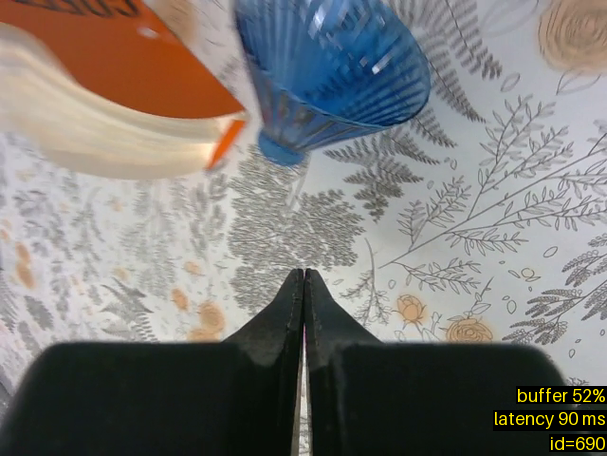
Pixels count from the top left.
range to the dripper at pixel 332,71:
8.3 in
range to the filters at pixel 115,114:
8.0 in
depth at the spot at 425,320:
9.6 in
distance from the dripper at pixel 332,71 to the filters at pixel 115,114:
4.9 in
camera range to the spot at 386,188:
8.8 in
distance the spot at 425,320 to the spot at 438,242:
2.2 in
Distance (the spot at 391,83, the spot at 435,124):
1.3 in
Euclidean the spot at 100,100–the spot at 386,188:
6.5 in
